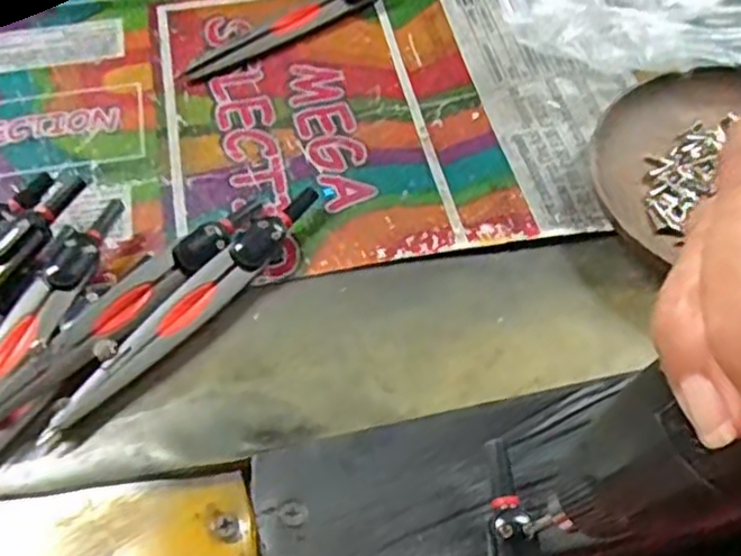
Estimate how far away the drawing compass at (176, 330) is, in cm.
26.1
